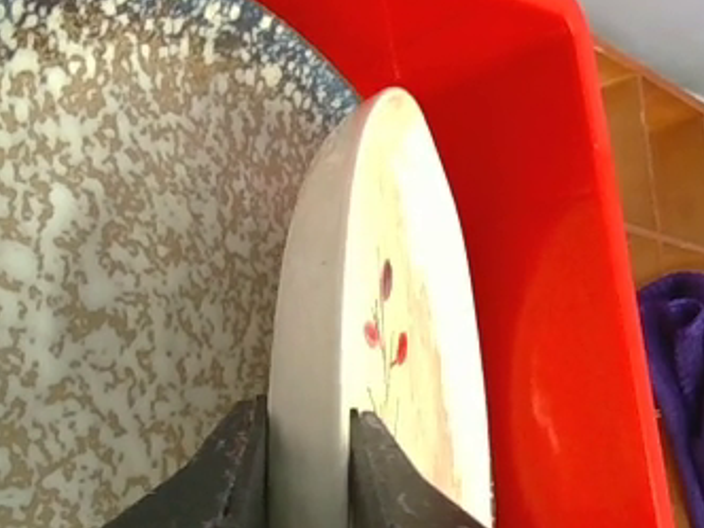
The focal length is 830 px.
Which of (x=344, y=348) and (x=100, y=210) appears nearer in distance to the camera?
(x=344, y=348)

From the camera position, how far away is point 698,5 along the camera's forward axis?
45.4 centimetres

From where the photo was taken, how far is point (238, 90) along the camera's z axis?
233 mm

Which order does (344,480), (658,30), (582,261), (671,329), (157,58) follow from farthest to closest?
(658,30), (671,329), (582,261), (157,58), (344,480)

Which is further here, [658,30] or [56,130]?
[658,30]

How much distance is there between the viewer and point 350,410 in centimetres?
12.7

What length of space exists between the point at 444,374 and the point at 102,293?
5.26 inches

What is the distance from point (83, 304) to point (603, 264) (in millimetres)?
189

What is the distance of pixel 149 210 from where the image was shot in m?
0.196

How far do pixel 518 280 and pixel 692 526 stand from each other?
155 millimetres

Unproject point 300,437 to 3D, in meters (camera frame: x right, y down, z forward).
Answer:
(-0.008, 0.026, 0.121)

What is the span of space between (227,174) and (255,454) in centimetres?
12.3

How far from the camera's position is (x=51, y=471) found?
157 millimetres

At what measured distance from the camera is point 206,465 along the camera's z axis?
0.354 ft

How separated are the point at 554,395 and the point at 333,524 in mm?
208

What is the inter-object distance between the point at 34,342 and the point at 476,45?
0.645 feet

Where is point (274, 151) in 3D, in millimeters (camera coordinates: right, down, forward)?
(-23, -33, 248)

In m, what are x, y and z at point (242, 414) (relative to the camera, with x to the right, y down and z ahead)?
(-0.018, 0.025, 0.135)

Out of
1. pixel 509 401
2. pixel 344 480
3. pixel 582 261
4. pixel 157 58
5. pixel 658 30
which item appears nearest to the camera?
pixel 344 480

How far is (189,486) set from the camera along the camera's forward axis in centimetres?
9.9

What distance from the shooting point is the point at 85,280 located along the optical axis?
0.572 feet

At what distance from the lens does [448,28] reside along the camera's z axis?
28.0 centimetres

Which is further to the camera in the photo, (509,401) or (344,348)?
(509,401)
